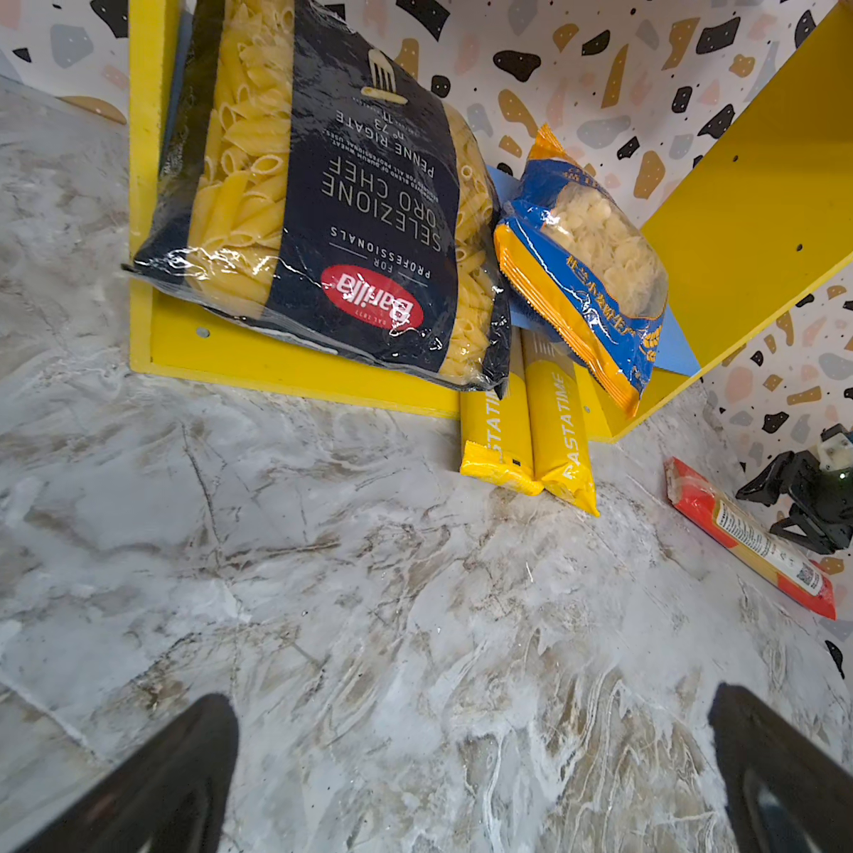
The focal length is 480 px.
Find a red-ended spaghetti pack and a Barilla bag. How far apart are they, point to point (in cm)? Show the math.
Red-ended spaghetti pack: at (781, 564), depth ~ 62.9 cm
Barilla bag: at (360, 271), depth ~ 25.9 cm
Gap in the image plane ~ 51.8 cm
Depth gap = 62.9 - 25.9 = 37.0 cm
Distance = sqrt(gap in the image plane**2 + depth gap**2) = sqrt(51.8**2 + 37.0**2) = 63.7 cm
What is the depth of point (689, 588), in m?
0.56
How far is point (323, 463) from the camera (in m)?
0.39
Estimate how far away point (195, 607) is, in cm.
29.9
